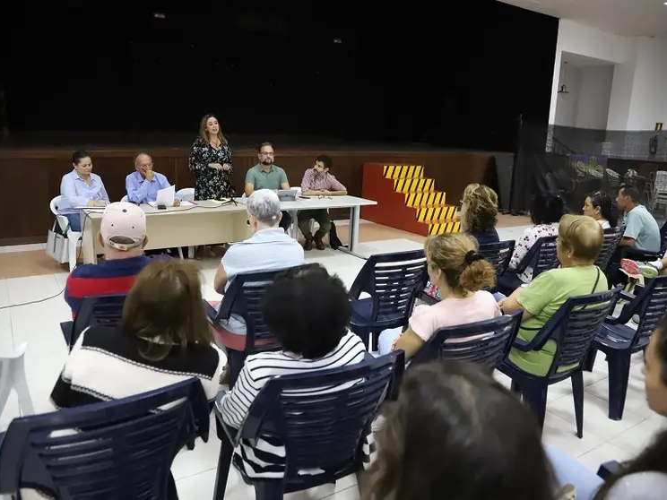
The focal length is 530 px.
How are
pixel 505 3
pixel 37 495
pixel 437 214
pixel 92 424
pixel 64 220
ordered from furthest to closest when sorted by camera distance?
pixel 505 3
pixel 437 214
pixel 64 220
pixel 37 495
pixel 92 424

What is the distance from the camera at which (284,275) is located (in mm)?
1676

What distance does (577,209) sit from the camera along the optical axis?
25.5 feet

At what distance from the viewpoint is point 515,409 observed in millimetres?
652

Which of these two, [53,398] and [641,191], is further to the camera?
[641,191]

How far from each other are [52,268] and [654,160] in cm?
816

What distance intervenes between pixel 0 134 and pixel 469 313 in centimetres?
802

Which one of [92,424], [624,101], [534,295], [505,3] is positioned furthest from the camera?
[624,101]

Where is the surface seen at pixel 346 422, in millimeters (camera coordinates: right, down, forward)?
(38, 495, 1517)

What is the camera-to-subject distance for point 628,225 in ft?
13.5

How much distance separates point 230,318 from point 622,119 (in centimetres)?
1090

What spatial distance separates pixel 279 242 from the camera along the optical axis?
2.62 metres

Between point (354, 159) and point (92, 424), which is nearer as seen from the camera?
point (92, 424)

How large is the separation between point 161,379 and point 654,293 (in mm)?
2315

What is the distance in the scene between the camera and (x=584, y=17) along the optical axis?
920 centimetres

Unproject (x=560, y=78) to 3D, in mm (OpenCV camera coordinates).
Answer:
(5117, -3863, 11824)

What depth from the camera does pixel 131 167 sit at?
6.03 meters

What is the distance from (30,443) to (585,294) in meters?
2.08

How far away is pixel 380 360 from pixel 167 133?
884cm

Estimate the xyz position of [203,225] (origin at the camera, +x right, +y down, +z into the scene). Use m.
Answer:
(-1.14, -0.22, 4.70)

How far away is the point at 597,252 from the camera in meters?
2.37

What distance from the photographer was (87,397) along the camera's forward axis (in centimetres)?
140

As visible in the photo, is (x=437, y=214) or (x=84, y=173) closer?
(x=84, y=173)
